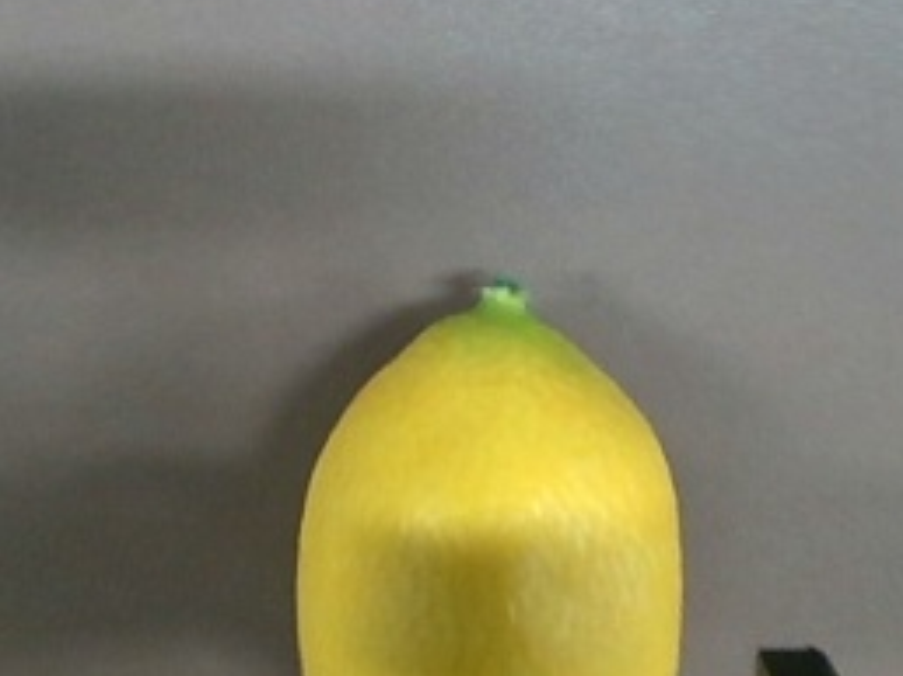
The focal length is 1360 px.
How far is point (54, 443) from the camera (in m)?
0.26
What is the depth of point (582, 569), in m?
0.20
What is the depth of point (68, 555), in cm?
25.9
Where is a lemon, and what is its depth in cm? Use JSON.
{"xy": [488, 579], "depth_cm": 19.9}
